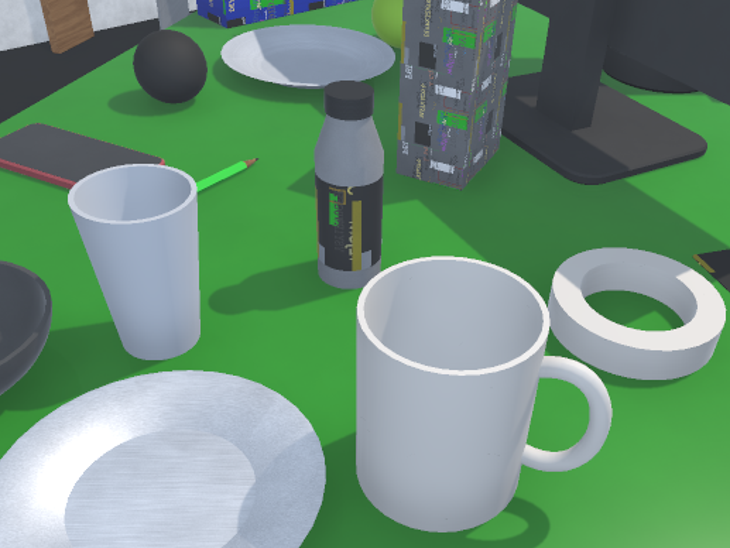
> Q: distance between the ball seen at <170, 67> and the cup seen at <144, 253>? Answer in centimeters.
Roughly 36.3cm in a straight line.
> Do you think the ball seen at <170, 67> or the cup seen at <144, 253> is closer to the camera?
The cup sits closer.
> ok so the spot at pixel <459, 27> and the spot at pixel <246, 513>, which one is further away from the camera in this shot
The spot at pixel <459, 27> is further away.
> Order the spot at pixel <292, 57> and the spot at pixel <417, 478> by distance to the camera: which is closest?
The spot at pixel <417, 478> is nearer.
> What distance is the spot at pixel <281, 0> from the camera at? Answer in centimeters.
About 99.1cm from the camera.
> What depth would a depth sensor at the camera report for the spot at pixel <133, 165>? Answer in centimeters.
Around 45.6cm.
